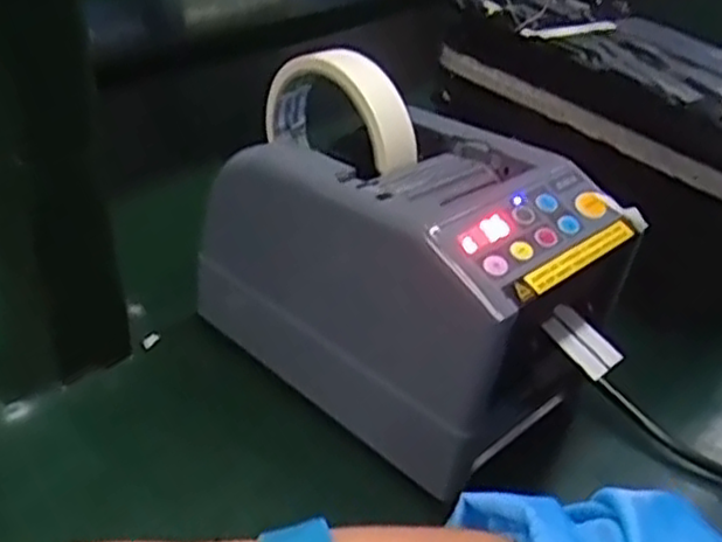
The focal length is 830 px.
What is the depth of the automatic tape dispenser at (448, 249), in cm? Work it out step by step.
Opposite edges: (266, 102), (619, 361)
True size: about 21.8 cm
Apparent size = sqrt((619 - 266)^2 + (361 - 102)^2) = 438 px
Depth = focal length * true size / apparent size = 830 * 21.8 / 438 = 41.3 cm
